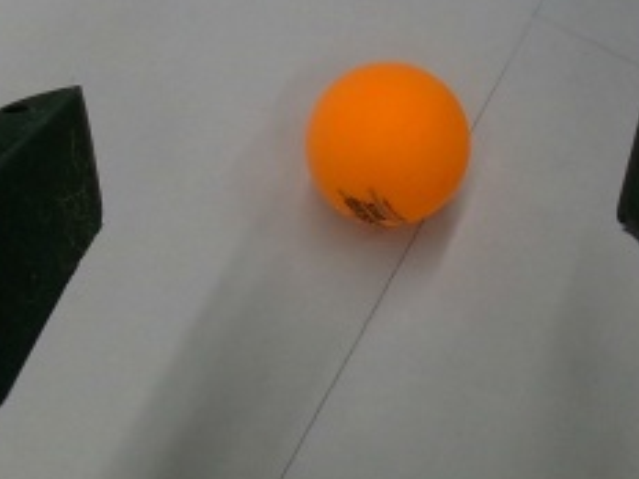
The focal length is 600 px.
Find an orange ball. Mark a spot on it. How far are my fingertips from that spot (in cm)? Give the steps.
Where the fingertips would meet: pixel (348, 142), depth ≈ 10.8 cm
Orange ball: pixel (389, 141), depth ≈ 13.1 cm
Forward = object depth − fingertip depth = 13.1 − 10.8 = 2.3 cm
Right of the fingertips ≈ 1.0 cm
Down from the fingertips ≈ -0.1 cm
Total distance = √(forward² + right² + down²) = √(2.3² + 1.0² + (-0.1)²) = 2.5 cm
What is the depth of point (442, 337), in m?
0.150
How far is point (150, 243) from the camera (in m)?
0.155
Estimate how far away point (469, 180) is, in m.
0.168
